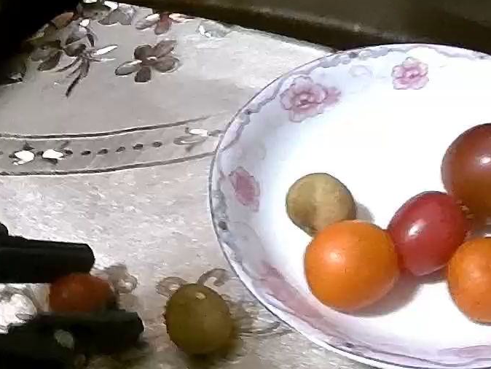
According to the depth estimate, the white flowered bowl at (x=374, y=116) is 26.0cm from the camera.
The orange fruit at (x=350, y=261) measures 3.2cm across.
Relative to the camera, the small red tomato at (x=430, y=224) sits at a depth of 19.3cm.
